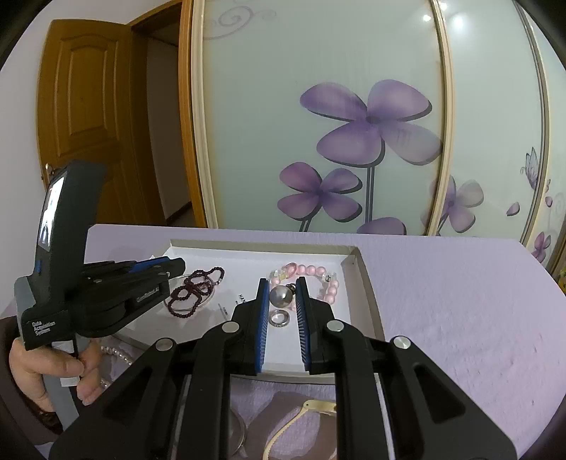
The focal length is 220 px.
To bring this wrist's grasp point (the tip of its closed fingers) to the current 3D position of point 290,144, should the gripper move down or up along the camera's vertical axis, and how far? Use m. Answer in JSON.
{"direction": "up", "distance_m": 0.296}

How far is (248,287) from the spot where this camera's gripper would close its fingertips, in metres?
0.149

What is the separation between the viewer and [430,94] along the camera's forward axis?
1.542ft

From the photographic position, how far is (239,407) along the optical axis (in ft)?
0.432

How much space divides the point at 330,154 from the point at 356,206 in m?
0.192

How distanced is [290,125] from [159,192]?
63.82 inches

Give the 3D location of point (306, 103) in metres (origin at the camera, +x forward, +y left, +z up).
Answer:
(0.561, -0.070, 0.370)

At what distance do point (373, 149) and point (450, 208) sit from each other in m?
0.415

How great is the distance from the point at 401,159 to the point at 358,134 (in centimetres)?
16.3

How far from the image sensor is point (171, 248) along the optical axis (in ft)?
1.067

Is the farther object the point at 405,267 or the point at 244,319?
the point at 405,267

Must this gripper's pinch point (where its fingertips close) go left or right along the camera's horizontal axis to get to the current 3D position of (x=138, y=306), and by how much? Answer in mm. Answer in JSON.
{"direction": "left", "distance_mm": 87}

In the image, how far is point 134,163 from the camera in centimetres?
135.5

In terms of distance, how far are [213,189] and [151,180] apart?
4.181ft

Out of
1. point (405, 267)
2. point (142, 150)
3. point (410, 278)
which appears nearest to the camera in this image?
point (410, 278)

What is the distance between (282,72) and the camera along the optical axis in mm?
521

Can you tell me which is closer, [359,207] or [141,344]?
[141,344]

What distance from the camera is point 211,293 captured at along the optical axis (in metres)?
0.250

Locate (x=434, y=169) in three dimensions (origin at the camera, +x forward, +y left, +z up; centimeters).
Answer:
(58.6, -51.3, 20.3)

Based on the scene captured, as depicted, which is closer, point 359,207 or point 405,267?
point 405,267

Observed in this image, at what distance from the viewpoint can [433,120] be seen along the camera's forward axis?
0.511m

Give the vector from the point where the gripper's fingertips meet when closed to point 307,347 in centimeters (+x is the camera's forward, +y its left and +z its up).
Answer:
(-6.0, -0.8, -0.5)

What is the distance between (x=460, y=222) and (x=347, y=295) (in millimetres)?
801

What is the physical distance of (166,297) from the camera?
129 mm

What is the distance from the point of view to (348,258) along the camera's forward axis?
0.296 metres

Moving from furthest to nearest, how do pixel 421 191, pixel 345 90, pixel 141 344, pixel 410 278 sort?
pixel 421 191 > pixel 345 90 > pixel 410 278 > pixel 141 344

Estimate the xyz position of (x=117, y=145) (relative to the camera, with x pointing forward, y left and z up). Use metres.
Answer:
(1.133, 1.174, 0.598)
